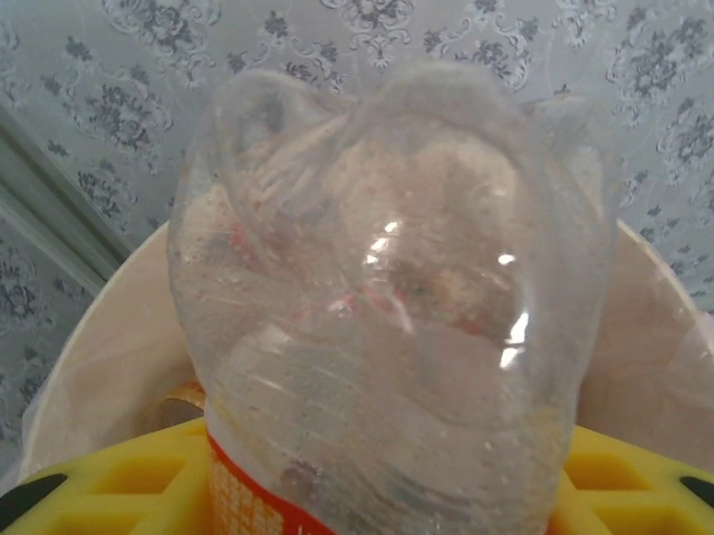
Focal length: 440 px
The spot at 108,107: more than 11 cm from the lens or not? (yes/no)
yes
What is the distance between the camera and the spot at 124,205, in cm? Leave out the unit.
35.1
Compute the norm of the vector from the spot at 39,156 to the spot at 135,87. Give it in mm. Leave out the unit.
96
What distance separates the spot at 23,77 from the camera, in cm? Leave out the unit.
26.0
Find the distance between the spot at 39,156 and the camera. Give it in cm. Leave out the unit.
30.1
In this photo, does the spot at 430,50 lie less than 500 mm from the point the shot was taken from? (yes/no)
yes
